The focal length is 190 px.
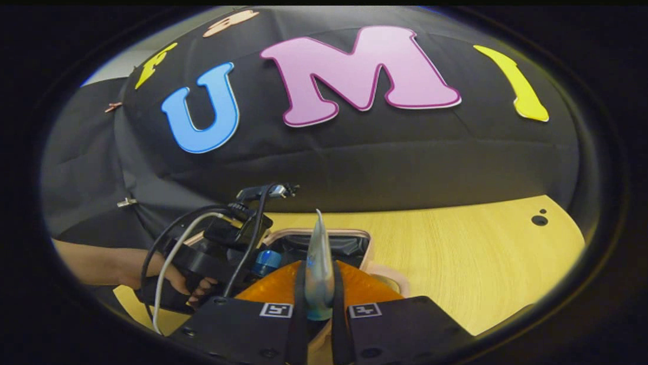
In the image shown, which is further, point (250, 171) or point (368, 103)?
point (250, 171)

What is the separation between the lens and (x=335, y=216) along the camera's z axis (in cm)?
49.8

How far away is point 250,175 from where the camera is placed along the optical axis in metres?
0.500

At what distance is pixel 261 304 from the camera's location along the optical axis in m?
0.065

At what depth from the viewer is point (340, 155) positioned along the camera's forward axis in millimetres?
404

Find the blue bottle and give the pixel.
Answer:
(264, 262)

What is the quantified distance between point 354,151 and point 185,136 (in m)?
0.497

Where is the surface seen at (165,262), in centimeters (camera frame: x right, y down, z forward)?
(-17.0, 9.5, 12.7)

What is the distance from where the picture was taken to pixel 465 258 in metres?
0.239

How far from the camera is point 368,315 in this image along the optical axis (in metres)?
0.059

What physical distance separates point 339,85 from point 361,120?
0.094 m

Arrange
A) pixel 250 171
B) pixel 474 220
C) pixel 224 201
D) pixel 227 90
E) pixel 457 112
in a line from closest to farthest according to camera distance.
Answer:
pixel 457 112
pixel 474 220
pixel 227 90
pixel 250 171
pixel 224 201

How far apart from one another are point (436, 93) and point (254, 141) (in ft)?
1.423

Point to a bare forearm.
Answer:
[97,263]

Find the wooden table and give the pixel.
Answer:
[470, 257]

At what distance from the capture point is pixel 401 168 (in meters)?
0.382

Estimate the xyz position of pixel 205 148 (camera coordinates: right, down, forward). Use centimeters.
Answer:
(-35.2, -11.9, 47.0)

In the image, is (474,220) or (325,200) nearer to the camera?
(474,220)

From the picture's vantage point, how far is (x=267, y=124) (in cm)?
40.5

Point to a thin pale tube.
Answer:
[318, 257]

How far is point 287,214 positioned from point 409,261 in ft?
1.244

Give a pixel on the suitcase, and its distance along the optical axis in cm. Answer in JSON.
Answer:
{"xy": [363, 237], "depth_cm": 30.6}
